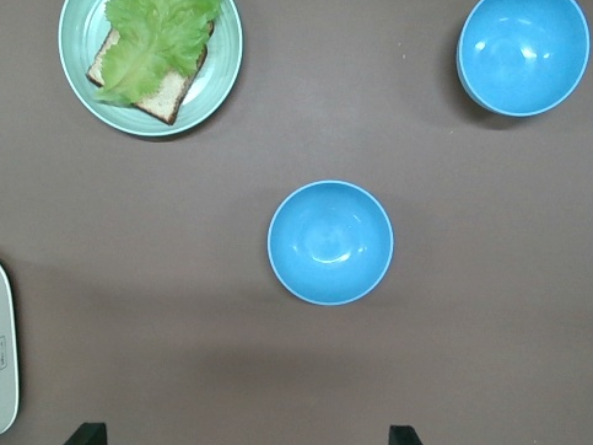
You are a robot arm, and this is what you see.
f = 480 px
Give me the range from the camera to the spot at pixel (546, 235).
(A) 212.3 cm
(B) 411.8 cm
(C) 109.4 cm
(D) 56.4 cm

D

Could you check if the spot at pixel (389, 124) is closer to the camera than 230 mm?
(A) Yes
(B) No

B

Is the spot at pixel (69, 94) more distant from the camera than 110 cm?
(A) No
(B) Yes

A

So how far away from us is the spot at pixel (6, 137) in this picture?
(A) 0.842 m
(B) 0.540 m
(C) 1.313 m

B

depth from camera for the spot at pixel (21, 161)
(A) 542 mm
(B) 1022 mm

A

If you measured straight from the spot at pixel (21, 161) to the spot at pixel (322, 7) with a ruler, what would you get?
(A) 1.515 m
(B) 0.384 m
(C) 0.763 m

B

